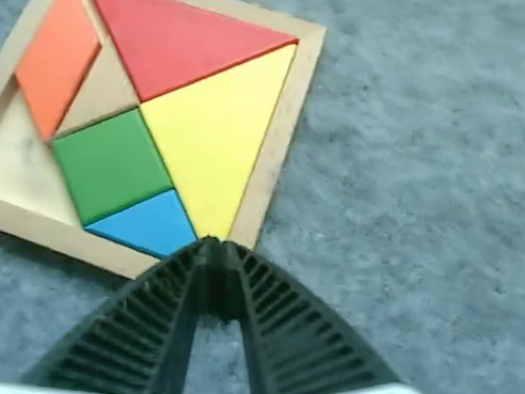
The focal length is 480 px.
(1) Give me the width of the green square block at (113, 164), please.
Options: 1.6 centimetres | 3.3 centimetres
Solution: 3.3 centimetres
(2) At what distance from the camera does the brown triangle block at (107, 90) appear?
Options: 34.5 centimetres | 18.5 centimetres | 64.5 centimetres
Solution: 18.5 centimetres
